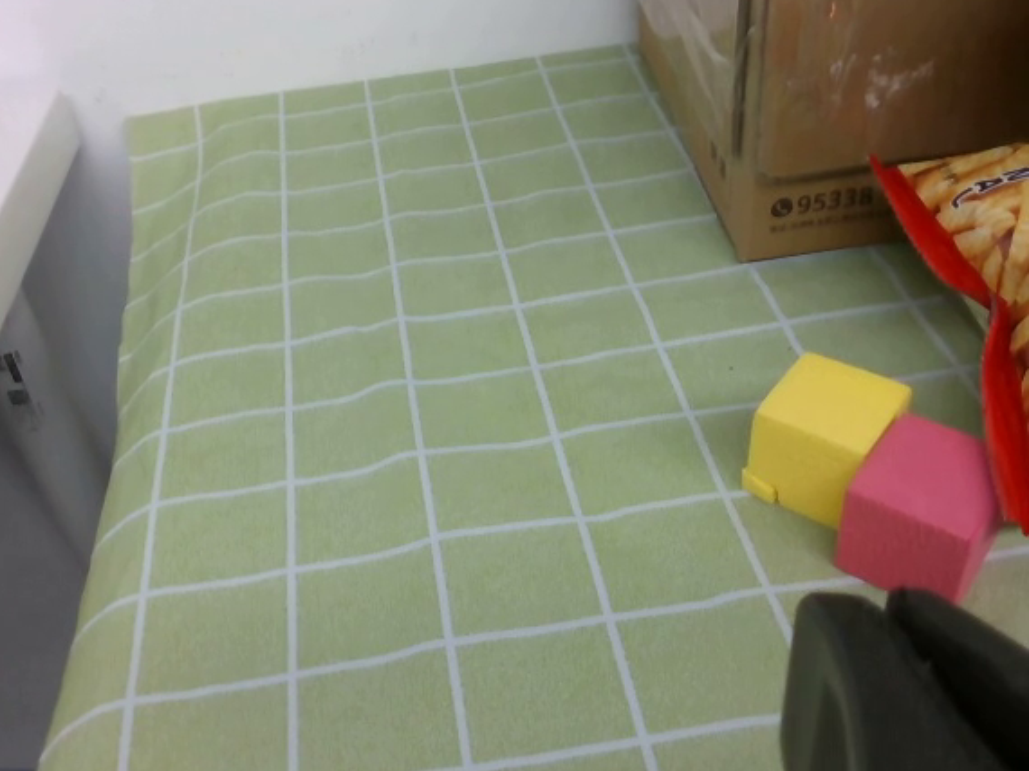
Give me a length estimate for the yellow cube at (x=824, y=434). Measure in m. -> 0.05
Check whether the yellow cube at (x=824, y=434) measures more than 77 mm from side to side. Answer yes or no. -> No
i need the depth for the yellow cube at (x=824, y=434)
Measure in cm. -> 33
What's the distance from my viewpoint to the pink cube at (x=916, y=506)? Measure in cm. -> 31
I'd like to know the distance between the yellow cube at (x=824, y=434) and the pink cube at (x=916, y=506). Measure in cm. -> 4
